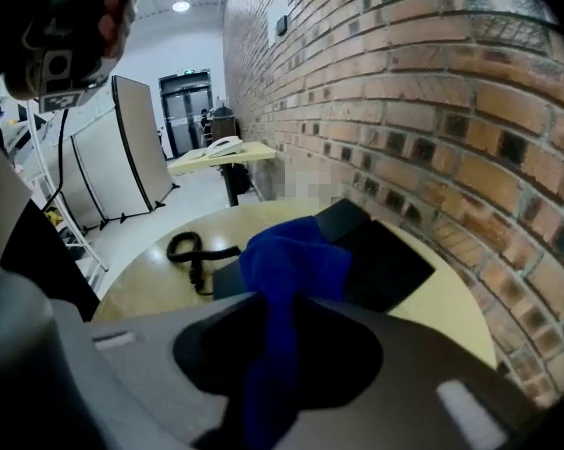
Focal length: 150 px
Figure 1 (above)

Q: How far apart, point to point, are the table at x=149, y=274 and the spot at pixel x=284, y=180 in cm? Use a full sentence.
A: Measured point to point, the table at x=149, y=274 and the spot at pixel x=284, y=180 are 84.9 centimeters apart.
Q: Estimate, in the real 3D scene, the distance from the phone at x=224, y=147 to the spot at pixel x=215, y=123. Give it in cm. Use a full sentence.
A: As the crow flies, the phone at x=224, y=147 to the spot at pixel x=215, y=123 is 195.6 centimeters.
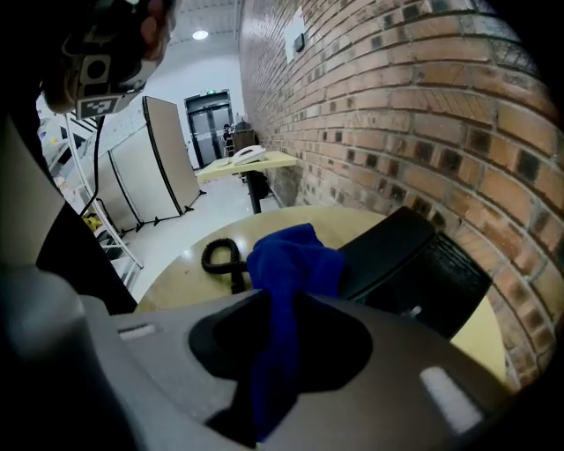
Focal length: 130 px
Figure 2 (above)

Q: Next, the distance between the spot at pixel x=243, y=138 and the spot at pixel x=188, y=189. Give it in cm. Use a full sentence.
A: distance from the spot at pixel x=243, y=138 to the spot at pixel x=188, y=189 is roughly 137.1 centimeters
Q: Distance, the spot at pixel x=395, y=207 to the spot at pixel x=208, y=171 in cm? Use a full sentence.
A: The spot at pixel x=395, y=207 and the spot at pixel x=208, y=171 sit about 90.6 centimeters from each other.
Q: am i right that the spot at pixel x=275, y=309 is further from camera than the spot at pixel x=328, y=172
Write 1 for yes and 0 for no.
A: 0
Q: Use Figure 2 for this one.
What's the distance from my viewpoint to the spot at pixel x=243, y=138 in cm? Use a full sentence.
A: The depth at the spot at pixel x=243, y=138 is 214.2 centimeters.
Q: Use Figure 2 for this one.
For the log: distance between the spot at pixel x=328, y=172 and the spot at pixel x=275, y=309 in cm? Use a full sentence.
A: The distance of the spot at pixel x=328, y=172 from the spot at pixel x=275, y=309 is about 62.0 centimeters.
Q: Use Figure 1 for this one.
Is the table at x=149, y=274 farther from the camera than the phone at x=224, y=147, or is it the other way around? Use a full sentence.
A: Between the table at x=149, y=274 and the phone at x=224, y=147, the one lying at greater depth is the phone.
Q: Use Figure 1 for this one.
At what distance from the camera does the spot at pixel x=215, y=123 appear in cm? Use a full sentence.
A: Seen from the camera, the spot at pixel x=215, y=123 lies at a depth of 205.6 centimeters.
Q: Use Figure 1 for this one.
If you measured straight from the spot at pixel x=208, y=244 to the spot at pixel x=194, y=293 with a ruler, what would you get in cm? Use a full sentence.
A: The spot at pixel x=208, y=244 and the spot at pixel x=194, y=293 are 9.6 centimeters apart.
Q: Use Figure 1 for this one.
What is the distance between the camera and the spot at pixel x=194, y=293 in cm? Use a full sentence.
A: The range from the camera to the spot at pixel x=194, y=293 is 17.9 centimeters.
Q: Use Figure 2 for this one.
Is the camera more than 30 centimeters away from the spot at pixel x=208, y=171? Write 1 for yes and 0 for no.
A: 1
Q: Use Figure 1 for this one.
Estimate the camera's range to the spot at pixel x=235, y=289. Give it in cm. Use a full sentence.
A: The camera's distance to the spot at pixel x=235, y=289 comes out to 14.9 centimeters.
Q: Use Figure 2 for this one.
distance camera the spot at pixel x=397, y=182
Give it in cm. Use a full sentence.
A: The camera sees the spot at pixel x=397, y=182 at a depth of 28.0 centimeters.
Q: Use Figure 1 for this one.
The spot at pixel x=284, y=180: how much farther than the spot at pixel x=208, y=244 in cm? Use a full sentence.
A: Seen from the camera, the spot at pixel x=284, y=180 lies further off than the spot at pixel x=208, y=244 by about 67.1 centimeters.
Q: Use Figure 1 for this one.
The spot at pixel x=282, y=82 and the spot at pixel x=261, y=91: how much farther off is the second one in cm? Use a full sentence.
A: Taking the spot at pixel x=282, y=82 as the reference, the spot at pixel x=261, y=91 is farther away by 32.5 centimeters.
